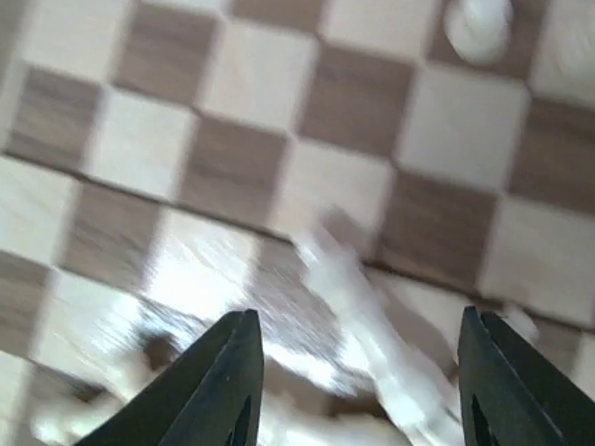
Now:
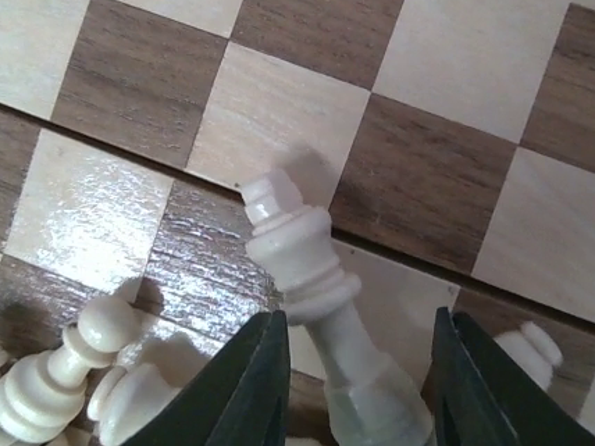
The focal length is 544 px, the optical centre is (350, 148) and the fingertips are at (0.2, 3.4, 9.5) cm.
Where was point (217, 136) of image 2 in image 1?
[287, 204]
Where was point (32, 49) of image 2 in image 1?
[157, 152]
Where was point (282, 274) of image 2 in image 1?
[334, 299]
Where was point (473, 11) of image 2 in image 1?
[461, 105]
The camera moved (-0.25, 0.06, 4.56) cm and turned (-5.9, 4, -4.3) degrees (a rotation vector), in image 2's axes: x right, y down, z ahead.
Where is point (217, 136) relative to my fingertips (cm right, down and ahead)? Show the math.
Same point in image 1: (287, 204)
Lens distortion: small
Corrected for the turn = (287, 204) rotated by (5.9, -4, 4.3) degrees = (247, 142)
Parallax in x = 247 - 217 = 30 px
Pixels from centre = 247 - 350 = -103 px
Depth = (focal length * move right - pixels from centre * move ahead) / parallax = (544 * (-0.25) - (-103) * 4.56) / 30 = (-136 - (-469.68)) / 30 = 333.68 / 30 = 11.1 cm
Right of the camera = (x - centre x) * depth / focal length = (217 - 350) * 11.1 / 544 = -2.7 cm
Down from the camera = (y - centre y) * depth / focal length = (136 - 148) * 11.1 / 544 = -0.2 cm
From the fingertips = (right, down, depth) - fingertips = (-2.7, -0.2, 11.1) - (0.2, 3.4, 9.5) = (-2.9, -3.6, 1.6) cm
Would closing now pinch that exact spot? no
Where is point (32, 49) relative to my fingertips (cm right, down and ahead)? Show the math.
Same point in image 1: (157, 152)
Lens distortion: small
Corrected for the turn = (157, 152) rotated by (5.9, -4, 4.3) degrees = (114, 79)
Parallax in x = 114 - 32 = 82 px
Pixels from centre = 114 - 350 = -236 px
Depth = (focal length * move right - pixels from centre * move ahead) / parallax = (544 * (-0.25) - (-236) * 4.56) / 82 = (-136 - (-1076.16)) / 82 = 940.16 / 82 = 11.5 cm
Right of the camera = (x - centre x) * depth / focal length = (32 - 350) * 11.5 / 544 = -6.7 cm
Down from the camera = (y - centre y) * depth / focal length = (49 - 148) * 11.5 / 544 = -2.1 cm
From the fingertips = (right, down, depth) - fingertips = (-6.7, -2.1, 11.5) - (0.2, 3.4, 9.5) = (-6.9, -5.5, 2.0) cm
Would closing now pinch that exact spot? no
